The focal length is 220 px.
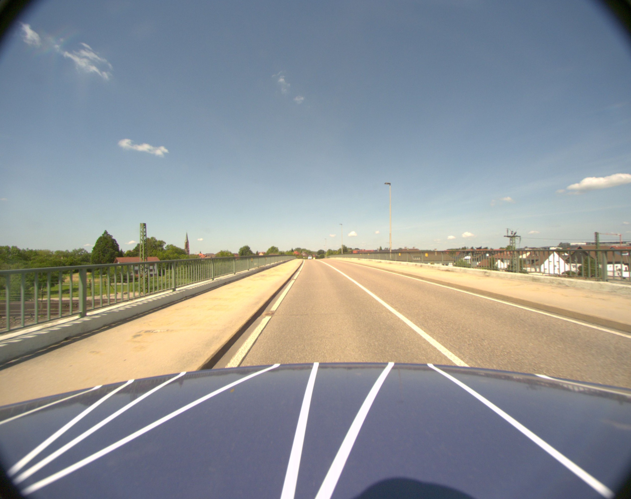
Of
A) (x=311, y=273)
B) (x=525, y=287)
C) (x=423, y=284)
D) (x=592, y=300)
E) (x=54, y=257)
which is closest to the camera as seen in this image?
(x=592, y=300)

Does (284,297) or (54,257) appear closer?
(284,297)

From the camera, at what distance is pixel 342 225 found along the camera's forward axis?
54.2 metres

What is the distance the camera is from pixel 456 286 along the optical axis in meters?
8.28

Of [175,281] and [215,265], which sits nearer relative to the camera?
[175,281]

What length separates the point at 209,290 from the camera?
26.6 feet

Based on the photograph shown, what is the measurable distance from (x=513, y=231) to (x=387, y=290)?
30.1 m

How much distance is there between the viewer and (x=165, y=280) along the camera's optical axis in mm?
6050

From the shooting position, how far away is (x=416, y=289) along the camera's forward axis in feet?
28.9

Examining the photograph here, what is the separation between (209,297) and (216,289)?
1291 millimetres

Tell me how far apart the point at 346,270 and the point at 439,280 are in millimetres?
8723

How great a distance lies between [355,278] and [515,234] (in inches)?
1105

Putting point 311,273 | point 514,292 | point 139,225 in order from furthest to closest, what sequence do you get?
point 139,225 → point 311,273 → point 514,292

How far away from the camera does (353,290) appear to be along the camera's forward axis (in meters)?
8.88

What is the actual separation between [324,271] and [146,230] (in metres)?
19.8

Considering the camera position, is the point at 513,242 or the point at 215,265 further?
the point at 513,242

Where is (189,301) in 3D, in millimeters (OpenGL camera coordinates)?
(-3852, -1506, -6721)

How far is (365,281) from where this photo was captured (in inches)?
444

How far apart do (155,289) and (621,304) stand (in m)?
11.3

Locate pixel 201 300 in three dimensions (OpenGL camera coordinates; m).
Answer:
(-3.62, -1.52, -6.94)

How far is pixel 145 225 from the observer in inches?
916

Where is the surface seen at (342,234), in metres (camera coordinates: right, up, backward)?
(6.42, 4.24, -54.17)

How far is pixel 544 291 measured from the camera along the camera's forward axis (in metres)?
6.79
